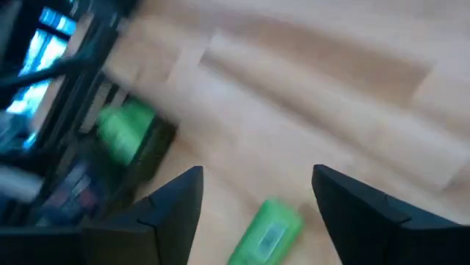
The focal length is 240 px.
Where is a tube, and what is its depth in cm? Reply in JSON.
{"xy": [268, 232], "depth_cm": 19.6}
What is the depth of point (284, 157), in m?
0.227
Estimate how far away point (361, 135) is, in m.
0.198
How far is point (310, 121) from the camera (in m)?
0.221
